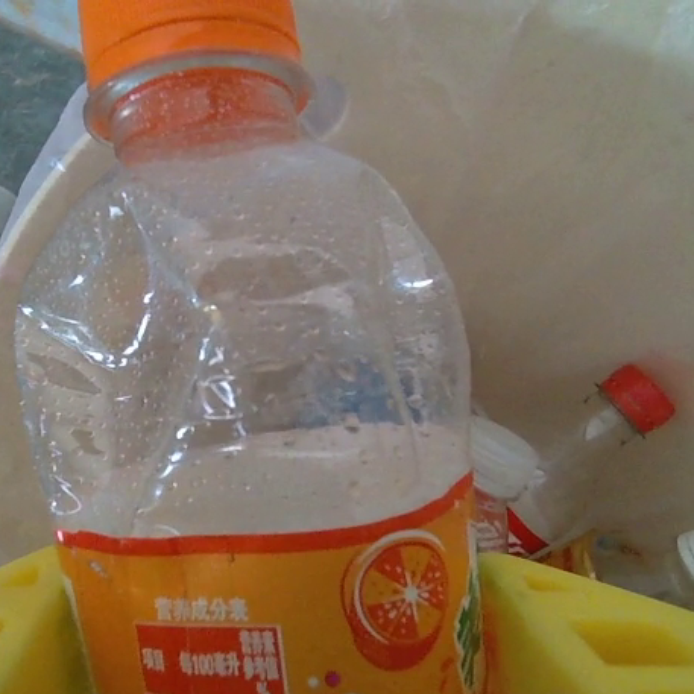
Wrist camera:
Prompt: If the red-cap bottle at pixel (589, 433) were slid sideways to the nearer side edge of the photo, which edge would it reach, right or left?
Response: right

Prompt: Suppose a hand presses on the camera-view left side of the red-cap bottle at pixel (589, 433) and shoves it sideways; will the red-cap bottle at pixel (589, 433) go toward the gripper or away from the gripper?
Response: away from the gripper

